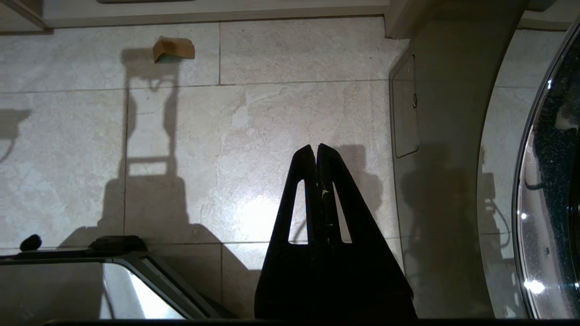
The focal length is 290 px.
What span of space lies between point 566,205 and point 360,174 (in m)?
0.382

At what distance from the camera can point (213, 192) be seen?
60.5cm

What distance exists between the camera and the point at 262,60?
0.630m

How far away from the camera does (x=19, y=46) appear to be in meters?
0.639

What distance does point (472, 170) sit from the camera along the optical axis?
32.2 centimetres

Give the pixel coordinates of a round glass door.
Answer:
(553,181)

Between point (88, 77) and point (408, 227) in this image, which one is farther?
point (88, 77)

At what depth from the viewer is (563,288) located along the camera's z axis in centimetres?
22.9

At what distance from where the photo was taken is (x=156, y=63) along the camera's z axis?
633mm

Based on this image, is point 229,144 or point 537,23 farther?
point 229,144

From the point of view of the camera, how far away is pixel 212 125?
24.35 inches

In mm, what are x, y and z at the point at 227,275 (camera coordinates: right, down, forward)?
(-129, 224, 589)

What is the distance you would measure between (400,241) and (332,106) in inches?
12.15

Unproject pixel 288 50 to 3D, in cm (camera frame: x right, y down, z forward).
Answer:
(-0.6, -24.3, 63.1)

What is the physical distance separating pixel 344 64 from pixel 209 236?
1.499ft

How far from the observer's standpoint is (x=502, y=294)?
0.272m

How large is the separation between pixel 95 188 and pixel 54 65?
28.8 cm

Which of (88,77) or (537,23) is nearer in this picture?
(537,23)
